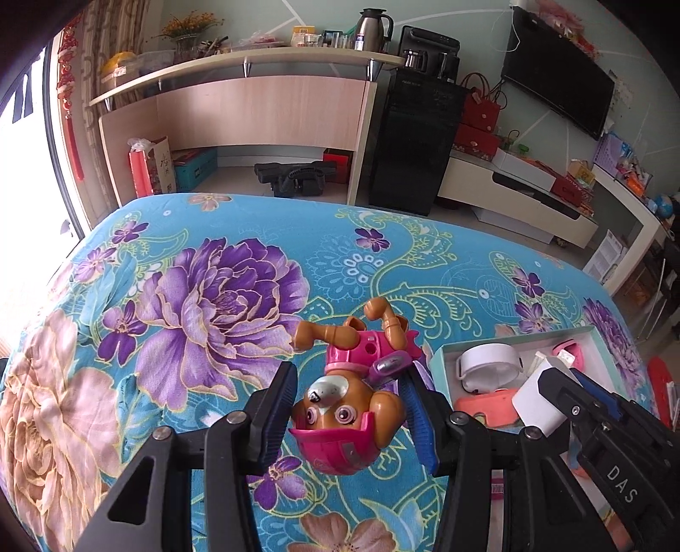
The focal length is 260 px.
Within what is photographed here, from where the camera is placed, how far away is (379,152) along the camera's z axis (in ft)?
3.48

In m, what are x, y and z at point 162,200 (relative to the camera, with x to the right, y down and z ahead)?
(-0.318, -0.174, 0.350)

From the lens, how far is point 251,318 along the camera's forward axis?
236 millimetres

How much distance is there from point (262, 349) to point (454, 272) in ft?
0.80

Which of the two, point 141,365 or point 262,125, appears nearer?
point 141,365

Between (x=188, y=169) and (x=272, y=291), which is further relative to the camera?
(x=188, y=169)

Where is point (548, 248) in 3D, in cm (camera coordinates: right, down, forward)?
(140.1, -35.4, 136.9)

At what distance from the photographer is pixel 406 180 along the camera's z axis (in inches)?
45.10

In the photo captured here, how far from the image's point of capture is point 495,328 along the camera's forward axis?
0.27m

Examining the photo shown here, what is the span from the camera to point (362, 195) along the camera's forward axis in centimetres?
129.5

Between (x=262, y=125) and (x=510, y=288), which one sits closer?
(x=510, y=288)

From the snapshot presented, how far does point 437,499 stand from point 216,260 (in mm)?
323

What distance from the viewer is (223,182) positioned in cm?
128.7

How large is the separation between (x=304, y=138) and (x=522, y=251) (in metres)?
1.22

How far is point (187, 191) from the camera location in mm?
1186

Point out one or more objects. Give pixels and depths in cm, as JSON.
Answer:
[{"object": "brown toy puppy", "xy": [347, 399], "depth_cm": 9.2}, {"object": "box", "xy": [442, 355], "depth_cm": 20.2}]

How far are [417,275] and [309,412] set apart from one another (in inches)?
9.38

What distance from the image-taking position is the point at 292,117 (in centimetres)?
107.2
